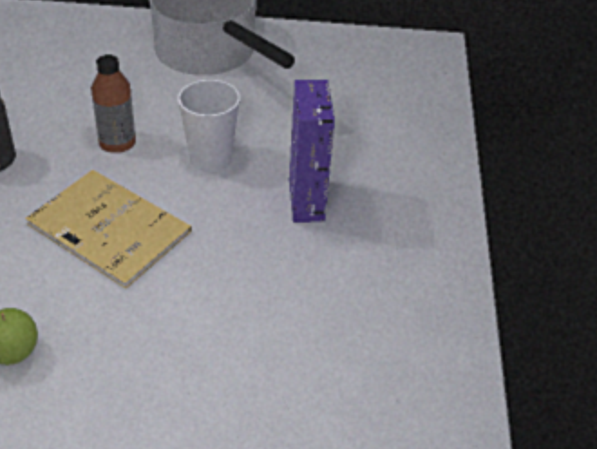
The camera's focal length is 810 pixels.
Of the box at (310, 149) and the pot at (208, 40), the one sitting further away is the pot.
The distance between the lens and point (89, 256) is 98 cm.
In the depth comparison of point (353, 19) and point (160, 109), the closer one is point (160, 109).
